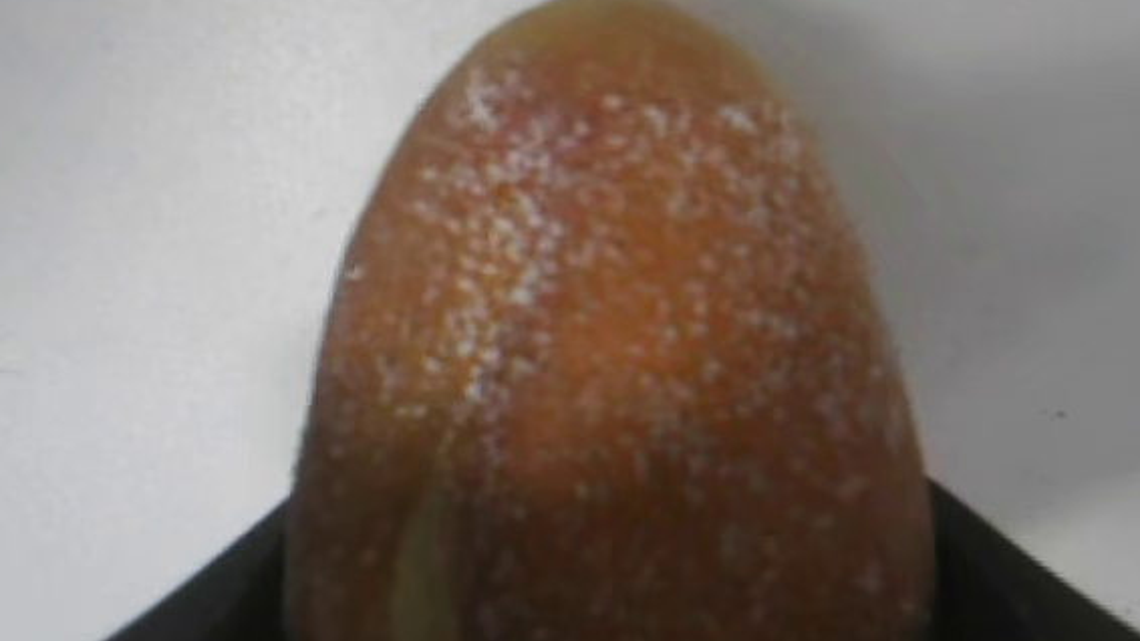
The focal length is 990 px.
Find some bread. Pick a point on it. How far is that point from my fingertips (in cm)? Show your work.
Where the fingertips would meet: pixel (607, 543), depth ≈ 12.1 cm
Bread: pixel (613, 396), depth ≈ 8.0 cm
Forward = object depth - fingertip depth = 8.0 - 12.1 = -4.1 cm
Right of the fingertips ≈ 0.1 cm
Down from the fingertips ≈ -2.1 cm
Total distance = √(forward² + right² + down²) = √((-4.1)² + 0.1² + (-2.1)²) = 4.6 cm
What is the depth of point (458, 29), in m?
0.12
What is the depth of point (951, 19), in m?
0.12
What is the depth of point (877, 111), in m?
0.13
